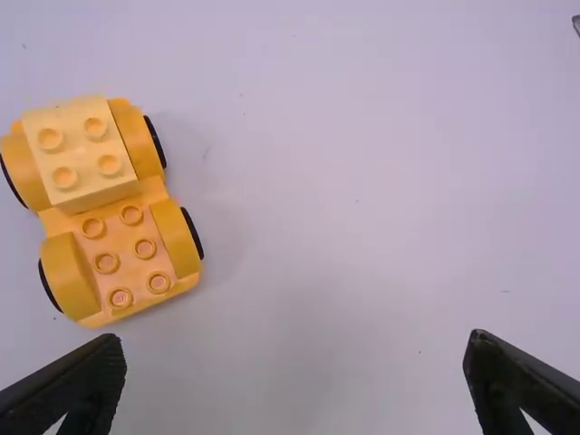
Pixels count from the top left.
Prompt: Hit the paler yellow block at pixel column 80, row 152 sideways toward the nearest side edge of the frame. Which way is that, right or left?
Response: Left

Prompt: If this photo were flipped upside down, would the car appear below the paler yellow block at pixel column 80, row 152?
Response: No

Prompt: Would turning the camera left reduce the error in centring the paler yellow block at pixel column 80, row 152?
Response: Yes

Prompt: If this image were split down the middle into two tiles, which tile would hold the car, left or right?
Response: Left

Prompt: Rotate the picture 90 degrees anticlockwise: which edge, bottom or top, is the car now closer to?
Response: Bottom

